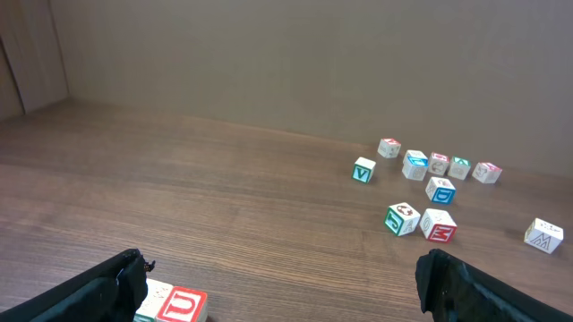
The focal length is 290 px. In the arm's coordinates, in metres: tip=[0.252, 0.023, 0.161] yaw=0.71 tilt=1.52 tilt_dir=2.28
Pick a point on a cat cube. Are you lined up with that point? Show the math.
Cat cube: at (403, 216)
Where the gripper would land if it went straight down: below the image
Gap right in the image ~ 0.170 m
Gap up in the image ~ 0.226 m
Image right, in the arm's axes = (cos(yaw), sin(yaw)) = (cos(0.71), sin(0.71)) = (0.758, 0.652)
Image up, in the arm's axes = (-sin(yaw), cos(yaw)) = (-0.652, 0.758)
Move = gap right * image right + gap up * image up = 0.170 * (0.758, 0.652) + 0.226 * (-0.652, 0.758) = (-0.018, 0.282) m
Goal = tip + move = (0.252, 0.023) + (-0.018, 0.282) = (0.234, 0.305) m
Distance to move = sqrt((-0.018)**2 + 0.282**2) = 0.283 m
Lined up (within 0.02 m)? 0.283 >= 0.02, so no
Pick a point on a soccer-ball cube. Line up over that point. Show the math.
Soccer-ball cube: at (440, 189)
Where the gripper would land if it went straight down: below the image
Gap right in the image ~ 0.262 m
Gap up in the image ~ 0.310 m
Image right, in the arm's axes = (cos(yaw), sin(yaw)) = (cos(0.71), sin(0.71)) = (0.758, 0.652)
Image up, in the arm's axes = (-sin(yaw), cos(yaw)) = (-0.652, 0.758)
Move = gap right * image right + gap up * image up = 0.262 * (0.758, 0.652) + 0.310 * (-0.652, 0.758) = (-0.004, 0.406) m
Goal = tip + move = (0.252, 0.023) + (-0.004, 0.406) = (0.248, 0.429) m
Distance to move = sqrt((-0.004)**2 + 0.406**2) = 0.406 m
Lined up before the move (within 0.02 m)? 0.406 >= 0.02, so no
